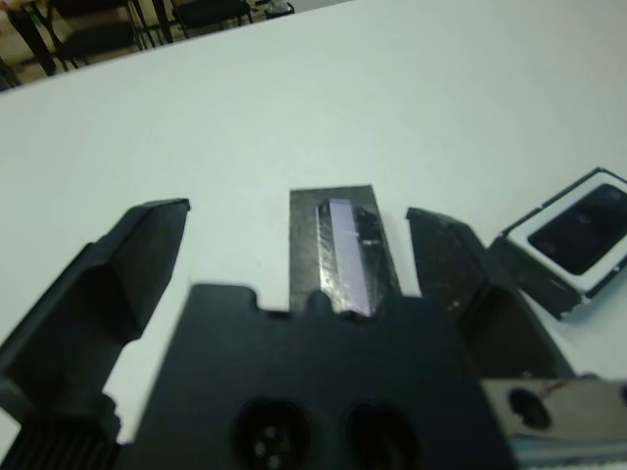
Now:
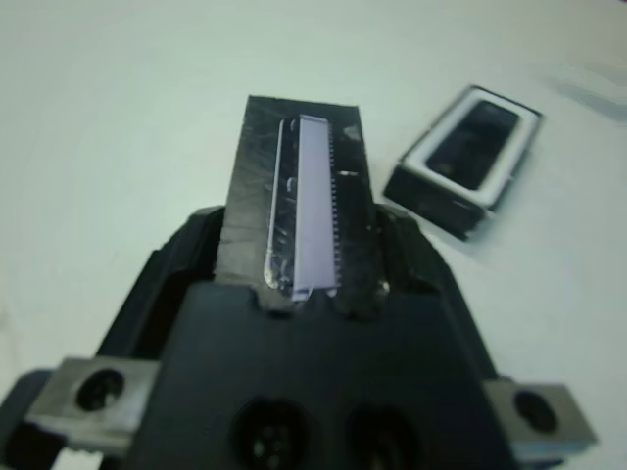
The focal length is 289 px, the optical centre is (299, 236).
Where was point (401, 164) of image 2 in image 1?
[503, 235]
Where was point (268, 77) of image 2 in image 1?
[386, 141]
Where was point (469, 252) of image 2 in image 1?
[563, 331]
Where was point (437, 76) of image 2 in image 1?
[562, 145]
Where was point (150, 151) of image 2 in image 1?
[287, 197]
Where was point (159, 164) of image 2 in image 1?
[291, 208]
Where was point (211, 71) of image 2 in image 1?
[339, 135]
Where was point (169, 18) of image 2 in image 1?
[313, 88]
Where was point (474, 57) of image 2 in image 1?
[610, 125]
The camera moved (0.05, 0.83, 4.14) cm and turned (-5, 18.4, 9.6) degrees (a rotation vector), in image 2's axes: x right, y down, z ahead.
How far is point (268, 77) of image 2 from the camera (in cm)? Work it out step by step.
Same point in image 1: (386, 141)
Lens distortion: small
With the camera's turn undone = (386, 141) rotated by (5, -18.4, -9.6) degrees = (273, 110)
Disparity in y = 110 - 77 = 33 px
Pixels from centre = 110 - 236 = -126 px
Depth = (focal length * move down - pixels from centre * move ahead) / disparity = (289 * 0.83 - (-126) * 4.14) / 33 = (239.87 - (-521.64)) / 33 = 761.51 / 33 = 23.1 cm
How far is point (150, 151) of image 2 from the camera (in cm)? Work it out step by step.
Same point in image 1: (287, 197)
Lens distortion: small
With the camera's turn undone = (287, 197) rotated by (5, -18.4, -9.6) degrees = (179, 178)
Disparity in x = 179 - 150 = 29 px
Pixels from centre = 179 - 299 = -120 px
Depth = (focal length * move right - pixels from centre * move ahead) / disparity = (289 * 0.05 - (-120) * 4.14) / 29 = (14.45 - (-496.8)) / 29 = 511.25 / 29 = 17.6 cm
